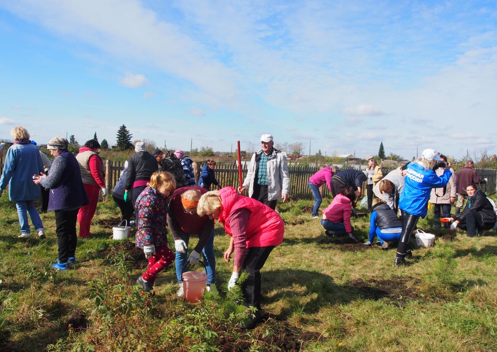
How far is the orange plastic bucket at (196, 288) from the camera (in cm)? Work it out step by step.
Endpoints: (194, 271), (194, 302)
True span ≈ 30.9 cm
Apparent span = 302 - 271 = 31 px
Focal length ≈ 340 px
Depth = focal length × true span / apparent span = 340 × 30.9 / 31 = 338.9 cm
